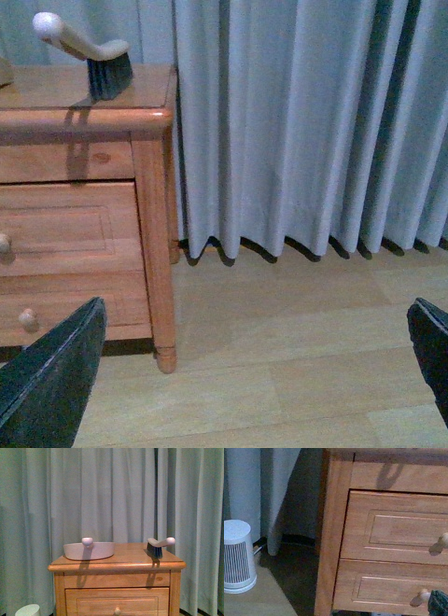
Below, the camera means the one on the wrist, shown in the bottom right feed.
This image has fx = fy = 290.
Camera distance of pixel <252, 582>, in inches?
~33.1 inches

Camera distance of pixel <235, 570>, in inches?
~30.9 inches

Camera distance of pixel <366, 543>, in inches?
~21.9 inches

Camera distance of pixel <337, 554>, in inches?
~22.1 inches

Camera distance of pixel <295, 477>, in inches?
~33.9 inches

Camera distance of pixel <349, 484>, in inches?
~19.3 inches

